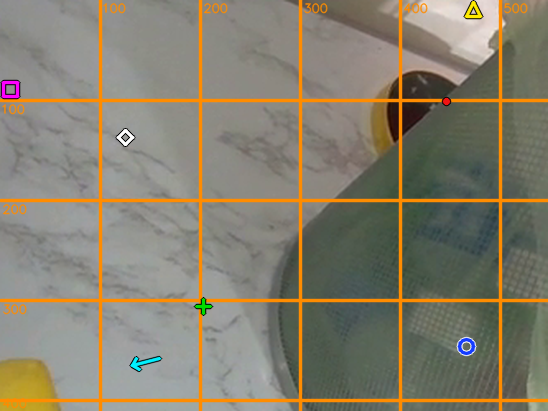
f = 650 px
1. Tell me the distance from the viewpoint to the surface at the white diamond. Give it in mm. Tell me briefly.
Roughly 448 mm.
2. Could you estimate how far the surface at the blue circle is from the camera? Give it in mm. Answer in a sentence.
It's roughly 291 mm from the lens.
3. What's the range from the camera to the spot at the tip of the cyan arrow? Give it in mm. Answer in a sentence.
I'd say 385 mm.
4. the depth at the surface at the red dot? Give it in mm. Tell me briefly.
314 mm or so.
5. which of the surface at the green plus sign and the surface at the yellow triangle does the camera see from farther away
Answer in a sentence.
The surface at the yellow triangle is deeper.
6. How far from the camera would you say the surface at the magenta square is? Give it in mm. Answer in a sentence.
That's 423 mm.
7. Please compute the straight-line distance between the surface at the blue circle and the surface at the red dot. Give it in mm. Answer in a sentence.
I'd say 120 mm.
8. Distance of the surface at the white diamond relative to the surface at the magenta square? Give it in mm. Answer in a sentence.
It's about 75 mm.
